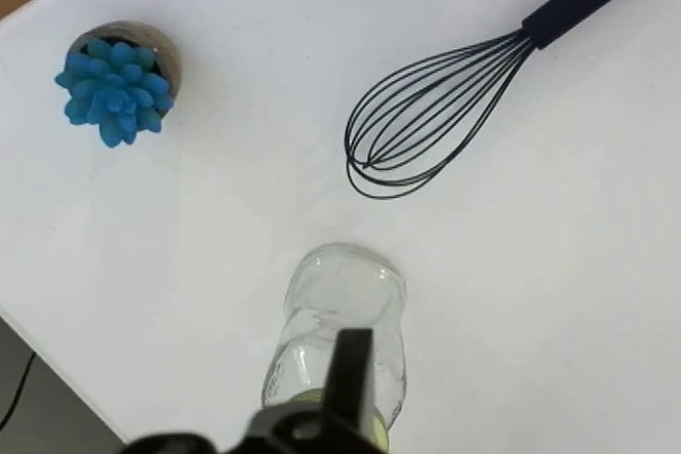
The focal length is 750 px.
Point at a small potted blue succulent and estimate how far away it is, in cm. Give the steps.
Location: (118, 78)
Edges: (67, 101), (177, 64)
Span in pixels = √((177 − 67)² + (101 − 64)²) = 116 px
Real span ≈ 6.3 cm
Depth = focal length × real span ÷ span in pixels = 750 × 6.3 ÷ 116 = 40.7 cm
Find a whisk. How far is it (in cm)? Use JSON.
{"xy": [418, 117], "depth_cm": 50.8}
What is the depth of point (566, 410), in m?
0.634
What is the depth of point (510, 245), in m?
0.557
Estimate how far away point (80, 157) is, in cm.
51.2
